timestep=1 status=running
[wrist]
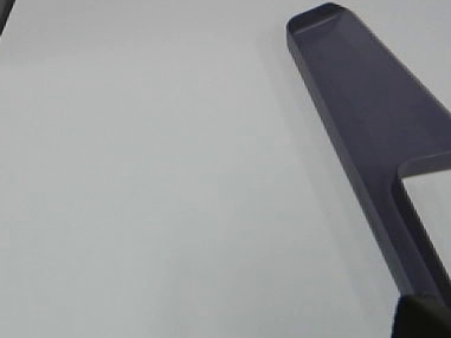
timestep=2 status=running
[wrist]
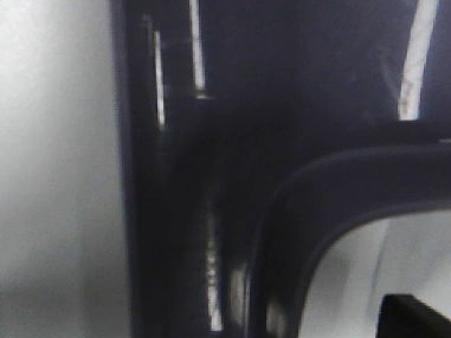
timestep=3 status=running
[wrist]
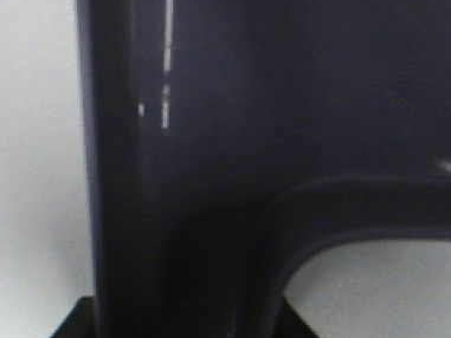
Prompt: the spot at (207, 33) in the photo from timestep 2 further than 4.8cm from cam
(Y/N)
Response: Y

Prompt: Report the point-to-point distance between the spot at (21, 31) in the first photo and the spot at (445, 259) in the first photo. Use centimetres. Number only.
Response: 42.8

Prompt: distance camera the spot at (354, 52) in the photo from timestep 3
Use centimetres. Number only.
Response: 12.5

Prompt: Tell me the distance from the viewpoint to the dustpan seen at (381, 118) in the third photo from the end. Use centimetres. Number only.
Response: 49.1

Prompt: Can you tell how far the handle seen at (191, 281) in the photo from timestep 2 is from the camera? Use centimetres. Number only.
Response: 12.2

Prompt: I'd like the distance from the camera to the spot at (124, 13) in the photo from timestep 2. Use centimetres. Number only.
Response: 9.8

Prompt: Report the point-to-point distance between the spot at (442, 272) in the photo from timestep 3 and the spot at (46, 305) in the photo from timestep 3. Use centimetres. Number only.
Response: 8.9

